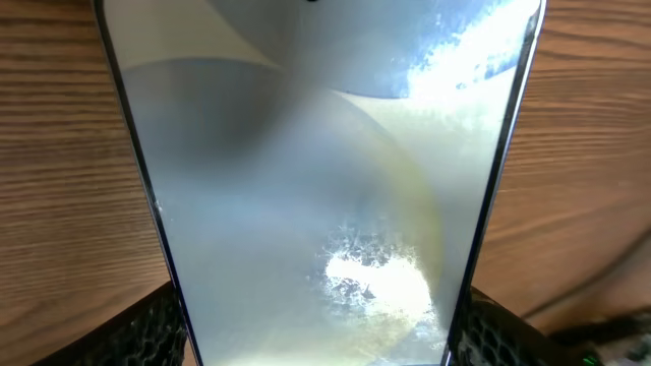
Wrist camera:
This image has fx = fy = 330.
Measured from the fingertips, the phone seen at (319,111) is 0.058 m away.
